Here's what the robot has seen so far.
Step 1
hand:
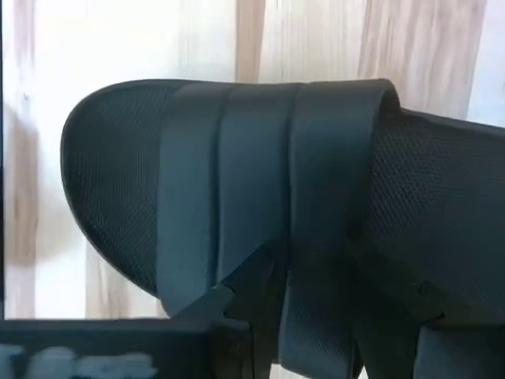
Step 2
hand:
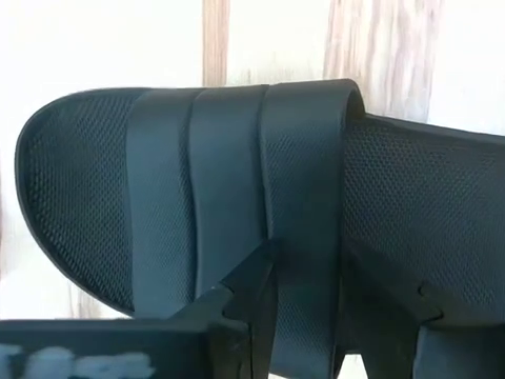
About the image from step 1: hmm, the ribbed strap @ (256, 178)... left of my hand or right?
left
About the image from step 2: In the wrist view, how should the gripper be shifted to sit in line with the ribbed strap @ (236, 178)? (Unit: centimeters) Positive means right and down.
[-2.4, -2.0]
